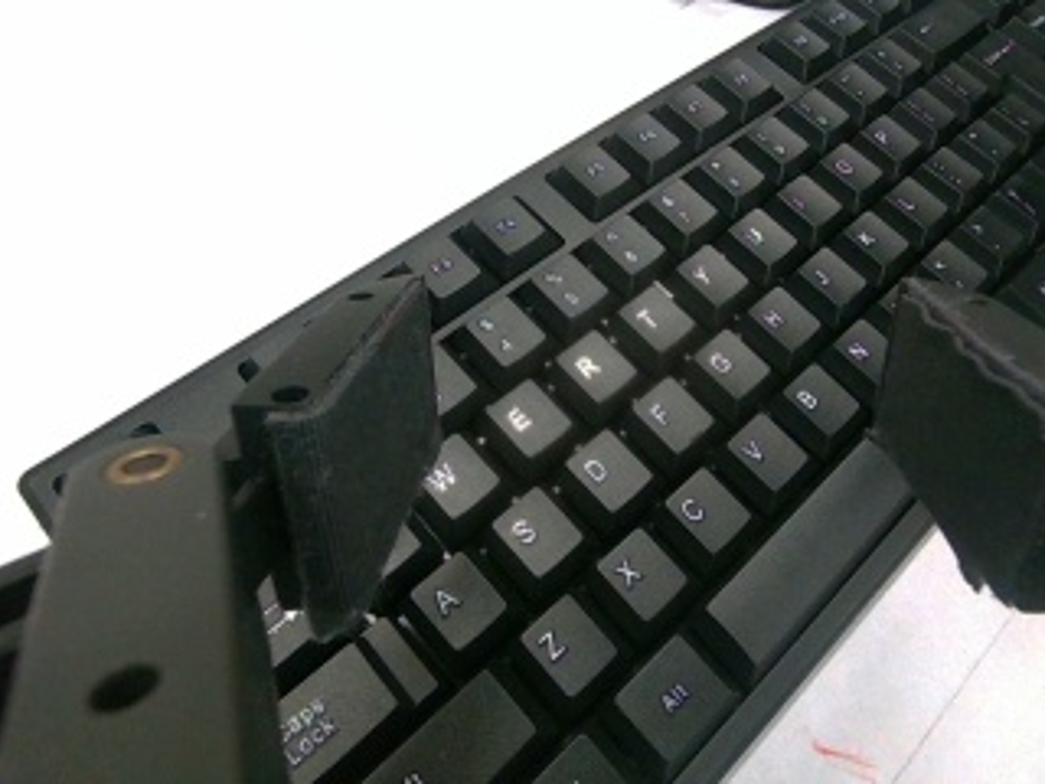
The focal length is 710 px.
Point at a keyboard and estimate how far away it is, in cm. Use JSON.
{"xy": [661, 530], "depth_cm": 14.2}
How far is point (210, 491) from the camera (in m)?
0.069
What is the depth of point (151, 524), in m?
0.065
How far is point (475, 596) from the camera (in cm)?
12.8
